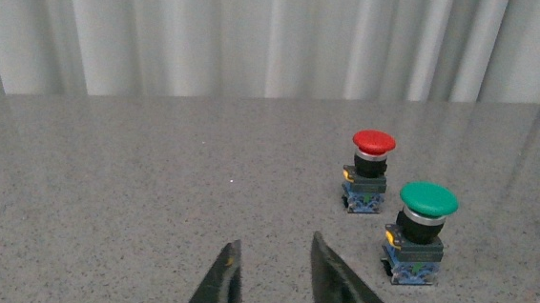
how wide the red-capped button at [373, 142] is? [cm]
3.6 cm
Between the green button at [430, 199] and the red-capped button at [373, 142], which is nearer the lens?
The green button
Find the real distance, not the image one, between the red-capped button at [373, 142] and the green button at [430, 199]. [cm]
9.2 cm
